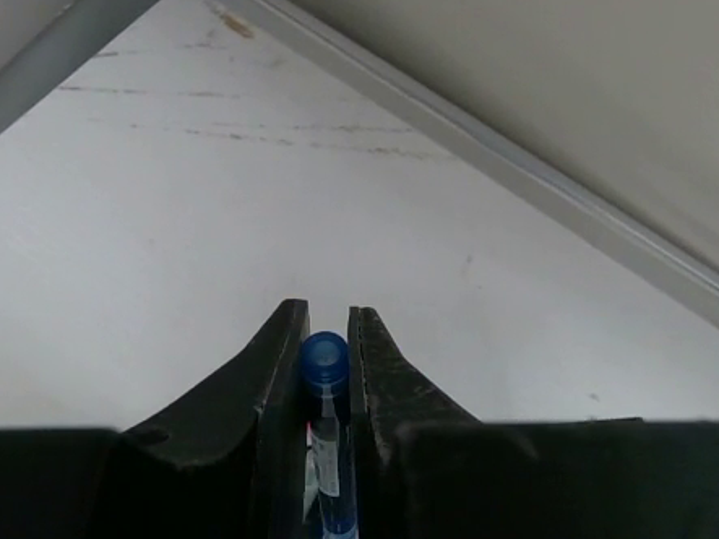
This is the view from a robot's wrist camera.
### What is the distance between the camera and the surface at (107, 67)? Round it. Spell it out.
forty-four centimetres

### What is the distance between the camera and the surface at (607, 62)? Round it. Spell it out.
thirty-seven centimetres

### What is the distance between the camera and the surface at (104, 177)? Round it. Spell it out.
forty-one centimetres

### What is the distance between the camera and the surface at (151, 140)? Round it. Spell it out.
forty-two centimetres

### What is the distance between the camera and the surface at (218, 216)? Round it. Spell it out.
forty-one centimetres

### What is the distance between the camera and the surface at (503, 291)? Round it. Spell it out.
forty-one centimetres

